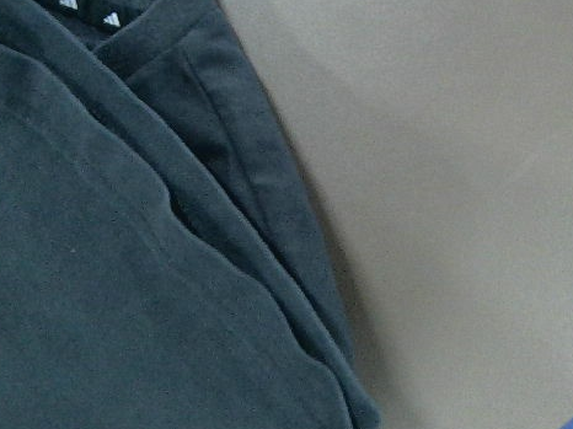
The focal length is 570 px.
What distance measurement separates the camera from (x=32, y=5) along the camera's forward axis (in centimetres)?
19.9

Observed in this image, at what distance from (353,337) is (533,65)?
0.115 metres

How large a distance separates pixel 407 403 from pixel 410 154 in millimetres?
92

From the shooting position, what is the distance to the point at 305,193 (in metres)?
0.202

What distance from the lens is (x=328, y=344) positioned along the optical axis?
0.190 m

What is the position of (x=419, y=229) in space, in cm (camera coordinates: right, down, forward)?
(4.8, 0.5, 20.3)

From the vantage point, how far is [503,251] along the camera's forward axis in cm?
20.0

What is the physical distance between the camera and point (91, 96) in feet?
0.668

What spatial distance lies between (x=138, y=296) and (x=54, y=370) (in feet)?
0.152

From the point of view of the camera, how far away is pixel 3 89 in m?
0.211

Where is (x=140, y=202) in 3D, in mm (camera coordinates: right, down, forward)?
(-53, -5, 210)

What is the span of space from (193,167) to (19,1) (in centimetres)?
8.6

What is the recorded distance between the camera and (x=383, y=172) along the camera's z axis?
0.662 ft

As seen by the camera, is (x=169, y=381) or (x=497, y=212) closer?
(x=497, y=212)

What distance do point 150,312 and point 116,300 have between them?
0.048 feet

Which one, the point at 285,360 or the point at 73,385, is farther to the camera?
the point at 73,385

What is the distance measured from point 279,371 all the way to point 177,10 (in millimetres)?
131

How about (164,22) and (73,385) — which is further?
(73,385)

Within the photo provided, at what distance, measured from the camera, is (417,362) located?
0.209 m

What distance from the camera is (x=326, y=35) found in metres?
0.198

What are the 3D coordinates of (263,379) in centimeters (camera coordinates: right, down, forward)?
(-0.8, 5.8, 20.5)
